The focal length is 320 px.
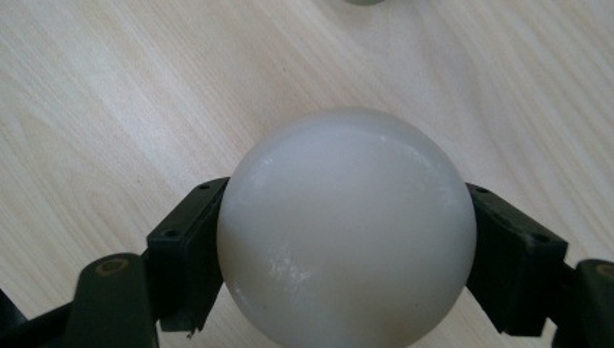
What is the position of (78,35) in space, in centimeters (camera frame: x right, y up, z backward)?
(-11.3, 6.8, -15.4)

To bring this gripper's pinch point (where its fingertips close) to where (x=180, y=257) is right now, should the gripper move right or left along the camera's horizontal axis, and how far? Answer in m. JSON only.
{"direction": "left", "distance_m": 0.035}

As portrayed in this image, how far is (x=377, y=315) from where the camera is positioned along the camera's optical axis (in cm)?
7.5

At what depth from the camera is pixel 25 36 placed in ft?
0.507

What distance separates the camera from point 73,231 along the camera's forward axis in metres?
0.163

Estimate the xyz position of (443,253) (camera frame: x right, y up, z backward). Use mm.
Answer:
(33, -19, -74)

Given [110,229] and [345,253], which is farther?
[110,229]

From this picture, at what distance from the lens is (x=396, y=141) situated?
0.073 meters

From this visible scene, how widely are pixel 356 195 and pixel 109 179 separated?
144mm

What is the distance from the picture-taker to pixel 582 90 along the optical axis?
15.7 cm

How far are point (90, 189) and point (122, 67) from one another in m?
0.064

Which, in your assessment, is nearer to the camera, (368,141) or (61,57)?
(368,141)

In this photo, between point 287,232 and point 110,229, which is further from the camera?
point 110,229

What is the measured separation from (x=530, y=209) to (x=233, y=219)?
160 mm

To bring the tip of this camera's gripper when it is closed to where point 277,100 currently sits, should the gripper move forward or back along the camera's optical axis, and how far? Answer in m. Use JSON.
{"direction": "forward", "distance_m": 0.045}

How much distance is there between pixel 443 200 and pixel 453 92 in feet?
0.342

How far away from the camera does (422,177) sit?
73mm

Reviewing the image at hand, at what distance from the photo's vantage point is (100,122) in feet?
0.520

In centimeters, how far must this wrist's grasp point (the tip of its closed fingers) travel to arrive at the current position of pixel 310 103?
6.2

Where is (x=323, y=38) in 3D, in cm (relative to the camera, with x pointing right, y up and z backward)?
(0.8, 6.6, -15.4)

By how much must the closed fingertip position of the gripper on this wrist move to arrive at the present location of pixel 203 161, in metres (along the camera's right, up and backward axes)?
(-0.061, 0.013, -0.048)

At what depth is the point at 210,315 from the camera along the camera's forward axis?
167 millimetres

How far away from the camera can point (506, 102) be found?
0.516 ft

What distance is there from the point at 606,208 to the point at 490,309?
141 millimetres

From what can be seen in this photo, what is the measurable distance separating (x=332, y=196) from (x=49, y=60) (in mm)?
169
